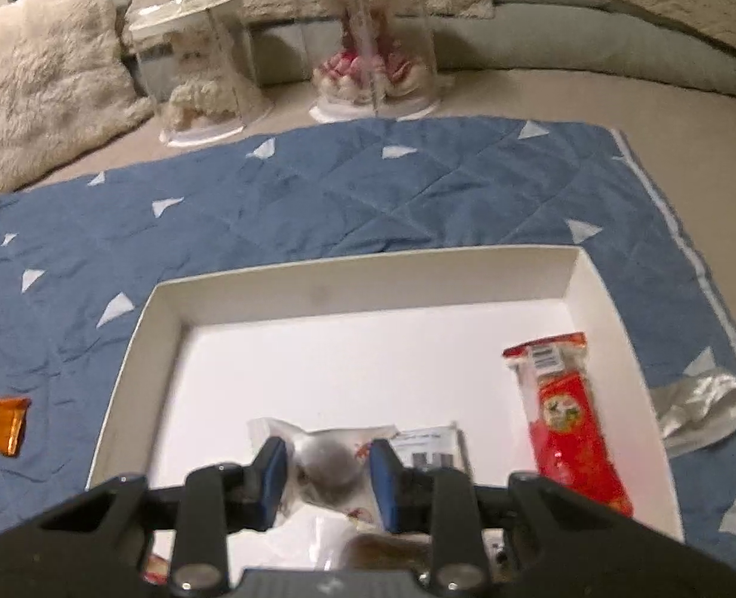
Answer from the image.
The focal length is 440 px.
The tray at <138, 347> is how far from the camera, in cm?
Roughly 28.5 cm.

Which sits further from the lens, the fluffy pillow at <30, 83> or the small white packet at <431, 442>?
The fluffy pillow is the farther one.

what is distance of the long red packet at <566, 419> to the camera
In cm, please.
23.0 cm, roughly.

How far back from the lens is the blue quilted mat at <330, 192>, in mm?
I'd estimate 444 mm.

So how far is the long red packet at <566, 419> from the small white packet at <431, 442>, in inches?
It's about 3.2 in.

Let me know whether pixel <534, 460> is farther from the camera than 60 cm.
no

